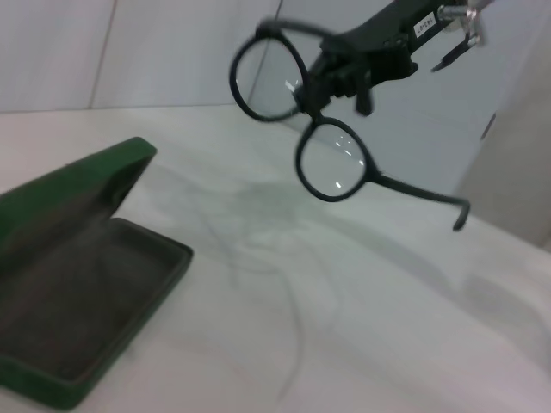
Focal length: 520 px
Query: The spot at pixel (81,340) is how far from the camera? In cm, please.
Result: About 27 centimetres
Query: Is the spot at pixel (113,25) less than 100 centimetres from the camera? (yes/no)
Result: Yes
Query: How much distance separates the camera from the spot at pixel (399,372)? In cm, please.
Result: About 36 centimetres
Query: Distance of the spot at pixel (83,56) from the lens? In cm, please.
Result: About 56 centimetres
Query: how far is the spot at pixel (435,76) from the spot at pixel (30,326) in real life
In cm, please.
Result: About 71 centimetres
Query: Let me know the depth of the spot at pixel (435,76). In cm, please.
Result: About 81 centimetres
